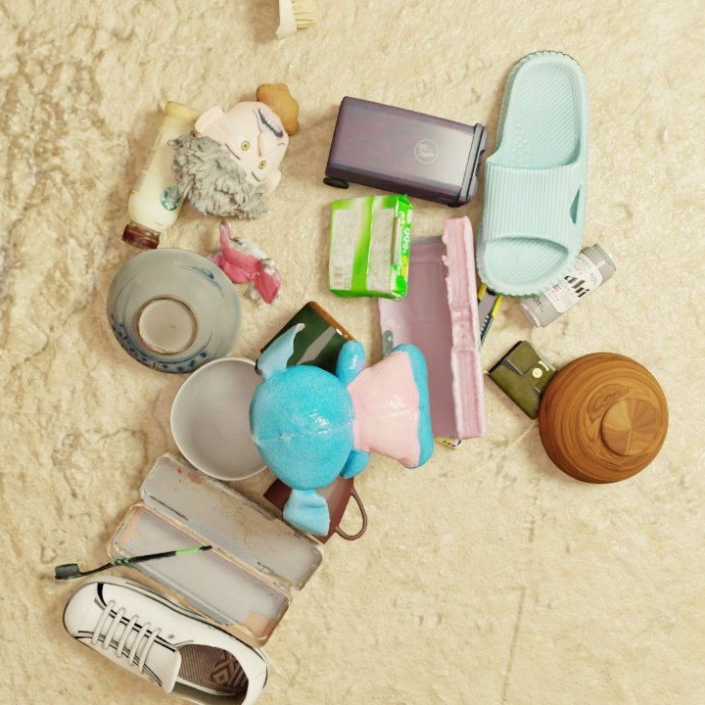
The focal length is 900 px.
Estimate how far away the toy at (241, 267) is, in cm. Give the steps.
Edge pixels: (222, 221), (274, 304)
Real span ~ 10.8 cm
Span in the image = sqrt((274 - 222)**2 + (304 - 221)**2) = 98 px
Distance = focal length * real span / span in the image = 900 * 10.8 / 98 = 99.2 cm
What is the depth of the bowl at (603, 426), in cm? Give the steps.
Edge pixels: (603, 352), (603, 483)
Real span ~ 14.1 cm
Span in the image = 483 - 352 = 131 px
Distance = focal length * real span / span in the image = 900 * 14.1 / 131 = 96.9 cm
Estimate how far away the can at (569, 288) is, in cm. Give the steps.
Edge pixels: (529, 319), (608, 253)
Real span ~ 11.3 cm
Span in the image = sqrt((608 - 529)**2 + (319 - 253)**2) = 103 px
Distance = focal length * real span / span in the image = 900 * 11.3 / 103 = 98.7 cm
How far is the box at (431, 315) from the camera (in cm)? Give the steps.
Edge pixels: (446, 219), (462, 439)
Real span ~ 23.7 cm
Span in the image = sqrt((462 - 446)**2 + (439 - 219)**2) = 221 px
Distance = focal length * real span / span in the image = 900 * 23.7 / 221 = 96.5 cm
